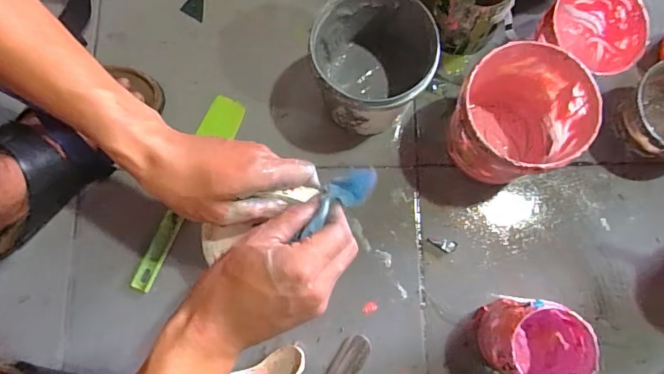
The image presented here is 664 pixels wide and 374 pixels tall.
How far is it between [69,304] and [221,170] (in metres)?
0.322

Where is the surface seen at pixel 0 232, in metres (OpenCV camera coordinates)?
(-0.365, 0.050, 0.504)

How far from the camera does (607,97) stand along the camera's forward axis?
1.835 feet

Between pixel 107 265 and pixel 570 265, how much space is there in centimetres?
53.1

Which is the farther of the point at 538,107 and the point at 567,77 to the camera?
the point at 538,107

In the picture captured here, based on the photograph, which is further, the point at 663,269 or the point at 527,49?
the point at 663,269

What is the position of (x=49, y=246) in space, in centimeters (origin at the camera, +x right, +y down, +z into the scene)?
(-32.6, 6.9, 52.9)

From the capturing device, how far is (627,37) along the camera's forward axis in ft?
1.726

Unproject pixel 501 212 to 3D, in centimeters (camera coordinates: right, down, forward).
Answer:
(19.9, 3.0, 53.8)

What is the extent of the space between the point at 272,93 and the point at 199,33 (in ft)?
0.411

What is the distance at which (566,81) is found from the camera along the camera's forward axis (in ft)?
1.524

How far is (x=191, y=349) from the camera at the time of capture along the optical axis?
301mm

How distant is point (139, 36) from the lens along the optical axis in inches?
23.07

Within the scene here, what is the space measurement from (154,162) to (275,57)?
0.953ft

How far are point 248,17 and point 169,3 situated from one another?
10.5 cm

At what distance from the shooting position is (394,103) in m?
0.437

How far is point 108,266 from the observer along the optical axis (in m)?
0.531

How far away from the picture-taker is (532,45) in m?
0.446

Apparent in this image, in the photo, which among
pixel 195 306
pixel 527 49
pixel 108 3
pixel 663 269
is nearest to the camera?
pixel 195 306

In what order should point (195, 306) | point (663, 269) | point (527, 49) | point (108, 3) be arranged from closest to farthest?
1. point (195, 306)
2. point (527, 49)
3. point (663, 269)
4. point (108, 3)

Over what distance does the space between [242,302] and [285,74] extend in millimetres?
343

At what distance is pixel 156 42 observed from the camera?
0.585 metres

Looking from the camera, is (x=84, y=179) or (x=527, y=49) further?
(x=84, y=179)
